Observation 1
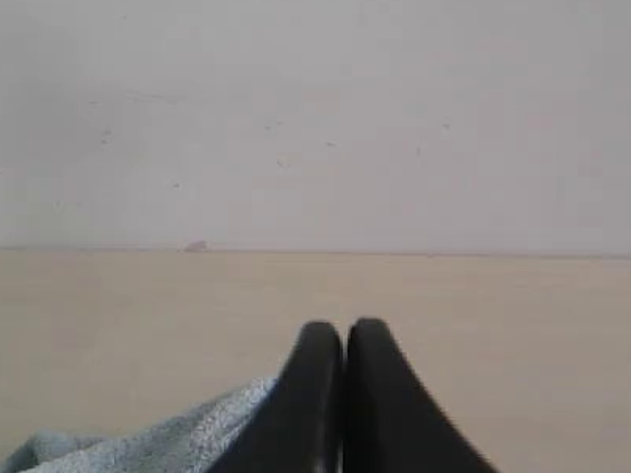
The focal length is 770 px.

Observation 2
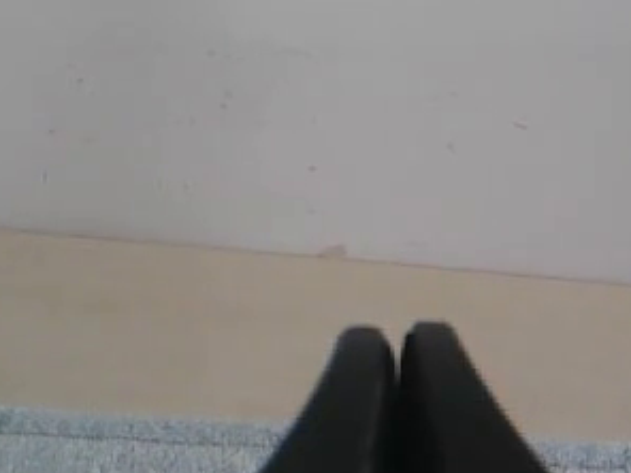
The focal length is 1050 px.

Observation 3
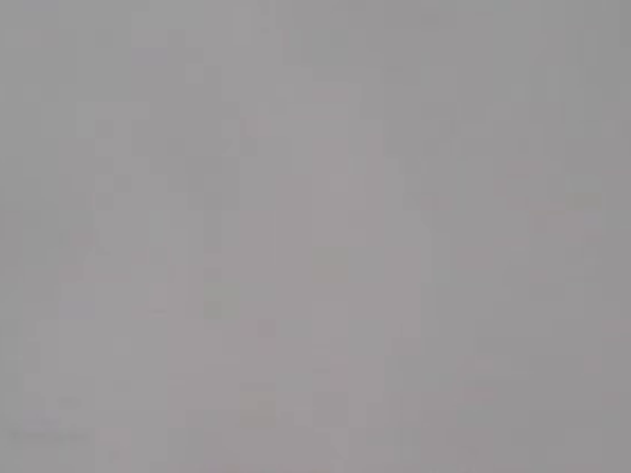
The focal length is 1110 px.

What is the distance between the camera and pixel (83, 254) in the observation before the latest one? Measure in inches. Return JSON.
{"value_in": 30.7}
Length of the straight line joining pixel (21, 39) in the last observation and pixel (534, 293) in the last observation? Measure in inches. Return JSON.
{"value_in": 11.9}
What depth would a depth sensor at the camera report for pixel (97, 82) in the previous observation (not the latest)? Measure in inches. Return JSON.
{"value_in": 29.1}
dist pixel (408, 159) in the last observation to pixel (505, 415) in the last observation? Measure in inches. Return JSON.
{"value_in": 6.4}
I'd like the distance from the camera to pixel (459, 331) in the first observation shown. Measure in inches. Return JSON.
{"value_in": 22.8}
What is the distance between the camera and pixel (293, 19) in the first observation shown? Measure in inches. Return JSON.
{"value_in": 24.7}
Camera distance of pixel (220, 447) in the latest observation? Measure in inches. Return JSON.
{"value_in": 25.6}
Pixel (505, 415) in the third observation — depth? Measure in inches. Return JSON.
{"value_in": 25.0}
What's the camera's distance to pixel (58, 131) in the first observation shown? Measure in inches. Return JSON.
{"value_in": 27.7}
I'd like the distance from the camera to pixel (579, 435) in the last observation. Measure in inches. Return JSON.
{"value_in": 25.1}
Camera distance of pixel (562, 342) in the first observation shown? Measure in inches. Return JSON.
{"value_in": 21.9}
